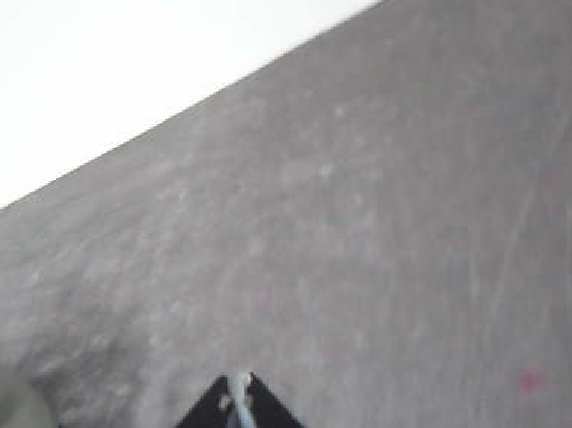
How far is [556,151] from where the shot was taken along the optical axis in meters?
0.424

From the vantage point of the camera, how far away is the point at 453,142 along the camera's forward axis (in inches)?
19.10

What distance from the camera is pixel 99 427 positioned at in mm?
443

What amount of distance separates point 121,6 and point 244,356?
0.482 metres

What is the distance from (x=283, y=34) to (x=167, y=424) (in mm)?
494

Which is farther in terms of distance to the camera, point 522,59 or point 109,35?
point 109,35

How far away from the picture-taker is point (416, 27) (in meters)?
0.650

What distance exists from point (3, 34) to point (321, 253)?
1.680 feet

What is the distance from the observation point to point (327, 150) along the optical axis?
0.566m

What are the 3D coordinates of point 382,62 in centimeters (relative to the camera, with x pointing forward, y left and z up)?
(63.6, -8.6, 13.6)

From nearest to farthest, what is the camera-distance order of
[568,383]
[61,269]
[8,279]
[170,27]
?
1. [568,383]
2. [61,269]
3. [8,279]
4. [170,27]

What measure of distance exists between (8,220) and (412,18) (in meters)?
0.539

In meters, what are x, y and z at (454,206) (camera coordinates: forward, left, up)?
(0.433, -0.104, 0.004)

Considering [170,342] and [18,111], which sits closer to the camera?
[170,342]

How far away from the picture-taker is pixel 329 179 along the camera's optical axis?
0.533m

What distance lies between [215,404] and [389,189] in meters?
0.383

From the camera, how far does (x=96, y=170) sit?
2.691 feet

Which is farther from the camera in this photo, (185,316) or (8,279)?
(8,279)

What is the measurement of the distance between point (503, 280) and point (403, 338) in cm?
6.0

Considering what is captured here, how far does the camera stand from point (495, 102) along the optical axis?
496 mm

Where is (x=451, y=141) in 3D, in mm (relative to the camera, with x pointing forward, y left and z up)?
(487, -114, 50)

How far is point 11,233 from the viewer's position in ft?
2.635

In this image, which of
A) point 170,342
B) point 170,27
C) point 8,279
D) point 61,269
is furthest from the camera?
point 170,27
